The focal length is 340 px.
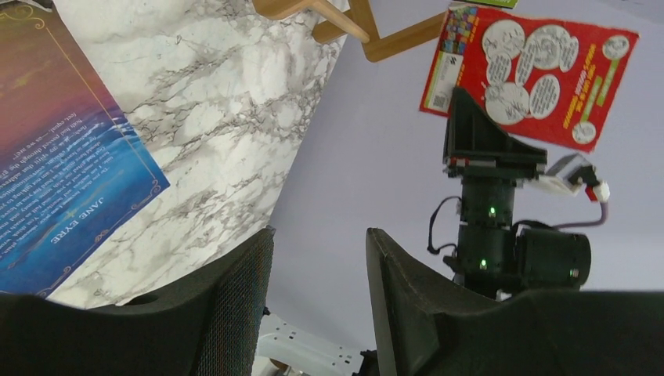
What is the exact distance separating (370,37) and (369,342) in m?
0.749

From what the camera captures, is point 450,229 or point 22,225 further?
point 450,229

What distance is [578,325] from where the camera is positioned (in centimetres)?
3.2

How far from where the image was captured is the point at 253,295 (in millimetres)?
110

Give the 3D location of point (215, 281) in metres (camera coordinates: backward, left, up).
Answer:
(-0.085, 0.030, -0.022)

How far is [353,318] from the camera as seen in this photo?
2.971ft

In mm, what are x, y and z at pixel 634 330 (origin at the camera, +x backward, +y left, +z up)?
(-32, -29, -13)

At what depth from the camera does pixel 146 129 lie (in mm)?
325

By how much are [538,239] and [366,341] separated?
66.3 cm

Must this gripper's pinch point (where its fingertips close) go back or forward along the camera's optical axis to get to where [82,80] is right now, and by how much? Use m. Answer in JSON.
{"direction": "forward", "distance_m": 0.058}

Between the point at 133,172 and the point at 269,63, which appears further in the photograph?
the point at 269,63

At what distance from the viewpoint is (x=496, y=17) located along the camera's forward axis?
1.235 ft

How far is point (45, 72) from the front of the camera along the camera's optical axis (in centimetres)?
18.7

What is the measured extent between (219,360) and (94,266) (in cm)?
36.3

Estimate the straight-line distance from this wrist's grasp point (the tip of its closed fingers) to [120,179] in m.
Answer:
0.221

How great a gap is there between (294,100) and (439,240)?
1.479 ft

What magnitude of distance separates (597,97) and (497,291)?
0.236 metres

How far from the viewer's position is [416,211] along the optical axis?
0.785 metres

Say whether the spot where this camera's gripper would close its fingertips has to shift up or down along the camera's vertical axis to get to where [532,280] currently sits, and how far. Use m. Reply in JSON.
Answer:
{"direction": "down", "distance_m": 0.077}

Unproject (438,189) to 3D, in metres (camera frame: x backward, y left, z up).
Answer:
(-0.758, -0.231, 0.007)

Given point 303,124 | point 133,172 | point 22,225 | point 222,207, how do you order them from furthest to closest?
point 303,124 → point 222,207 → point 133,172 → point 22,225

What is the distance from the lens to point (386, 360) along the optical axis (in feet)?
0.331

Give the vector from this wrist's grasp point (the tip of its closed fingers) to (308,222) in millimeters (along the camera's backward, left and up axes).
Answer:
(-728, 61, -58)

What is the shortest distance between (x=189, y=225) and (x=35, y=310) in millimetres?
502

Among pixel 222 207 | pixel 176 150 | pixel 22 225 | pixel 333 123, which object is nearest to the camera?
pixel 22 225

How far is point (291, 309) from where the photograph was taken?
96.4 centimetres

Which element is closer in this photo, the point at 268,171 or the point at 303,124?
the point at 268,171
